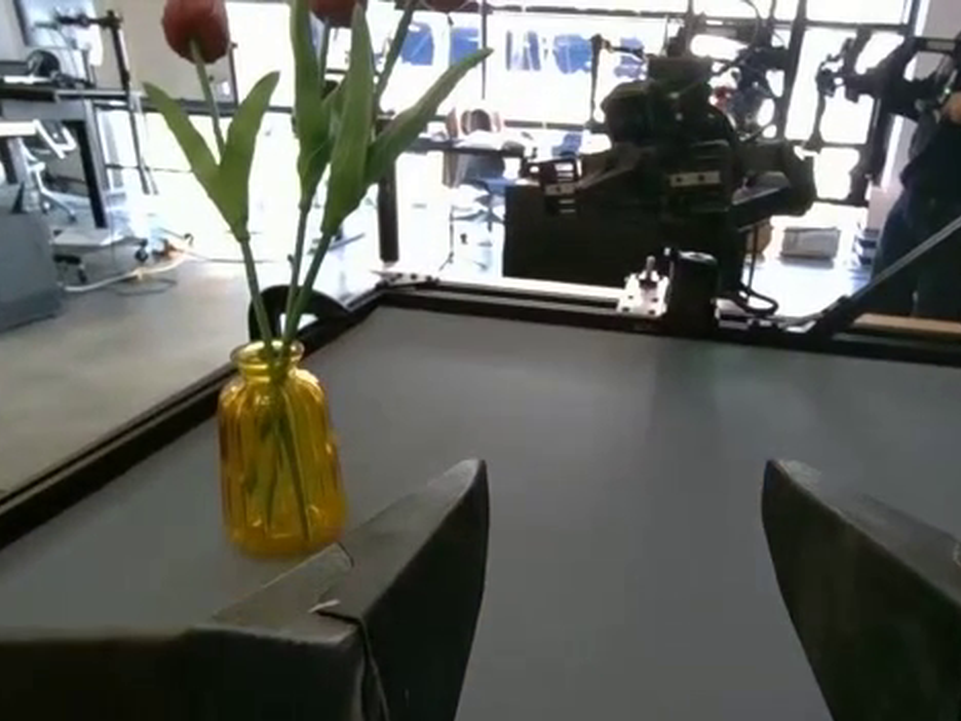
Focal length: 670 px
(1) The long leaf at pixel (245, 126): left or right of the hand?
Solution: left
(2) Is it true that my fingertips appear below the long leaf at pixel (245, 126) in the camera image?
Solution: yes
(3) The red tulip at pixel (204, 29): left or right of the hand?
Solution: left
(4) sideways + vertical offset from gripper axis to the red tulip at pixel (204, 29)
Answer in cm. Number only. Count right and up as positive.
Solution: (-21.1, 11.1)
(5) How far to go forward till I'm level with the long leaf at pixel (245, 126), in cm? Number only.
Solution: 29.6
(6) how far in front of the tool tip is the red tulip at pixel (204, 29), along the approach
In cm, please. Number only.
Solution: 31.1
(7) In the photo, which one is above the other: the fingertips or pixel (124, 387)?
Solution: pixel (124, 387)
